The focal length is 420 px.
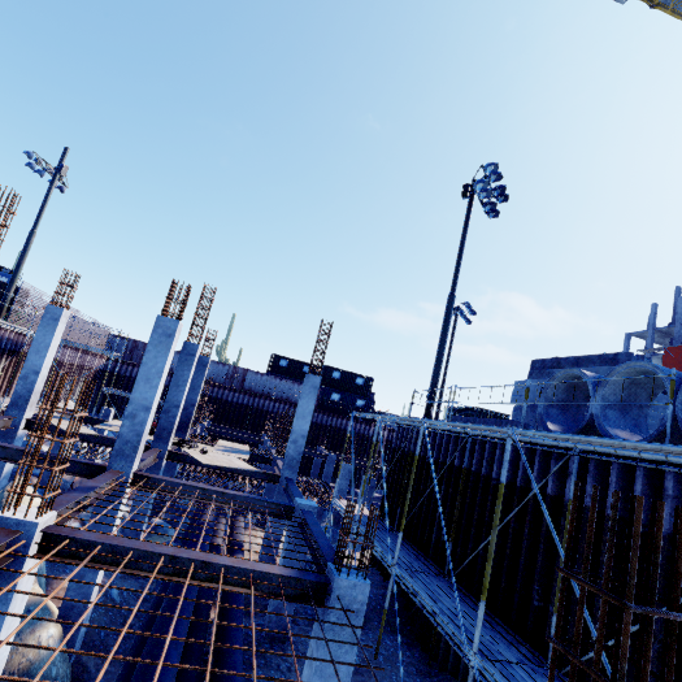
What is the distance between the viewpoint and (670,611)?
2.23 m

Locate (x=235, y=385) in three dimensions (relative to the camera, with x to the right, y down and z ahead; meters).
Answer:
(-10.83, 4.57, 42.45)

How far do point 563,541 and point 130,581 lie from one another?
1423 centimetres

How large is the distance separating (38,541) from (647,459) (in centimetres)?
942

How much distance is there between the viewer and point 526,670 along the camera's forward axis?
711 cm

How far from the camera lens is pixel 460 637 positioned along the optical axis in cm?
761

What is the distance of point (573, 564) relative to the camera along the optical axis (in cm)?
784

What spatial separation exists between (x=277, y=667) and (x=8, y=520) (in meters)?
7.23

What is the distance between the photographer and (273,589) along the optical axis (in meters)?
6.58

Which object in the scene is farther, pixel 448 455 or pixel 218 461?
pixel 218 461

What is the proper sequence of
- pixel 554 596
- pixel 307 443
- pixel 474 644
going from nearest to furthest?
pixel 474 644 → pixel 554 596 → pixel 307 443

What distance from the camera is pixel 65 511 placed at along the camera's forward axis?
7.55m

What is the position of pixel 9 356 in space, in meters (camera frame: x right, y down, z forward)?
(-18.53, 0.89, 22.95)

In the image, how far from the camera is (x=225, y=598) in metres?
11.1

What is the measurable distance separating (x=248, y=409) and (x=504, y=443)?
32597mm

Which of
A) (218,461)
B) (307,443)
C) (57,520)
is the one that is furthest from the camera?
(307,443)

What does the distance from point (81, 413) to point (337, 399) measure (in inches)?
1526

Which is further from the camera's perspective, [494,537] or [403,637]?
[403,637]

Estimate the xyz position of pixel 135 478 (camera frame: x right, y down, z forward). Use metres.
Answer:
(-5.41, 3.63, 10.82)

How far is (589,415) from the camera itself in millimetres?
8968

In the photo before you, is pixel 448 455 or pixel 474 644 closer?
pixel 474 644

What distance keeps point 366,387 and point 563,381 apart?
1525 inches

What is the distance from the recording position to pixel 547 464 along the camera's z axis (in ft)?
30.1
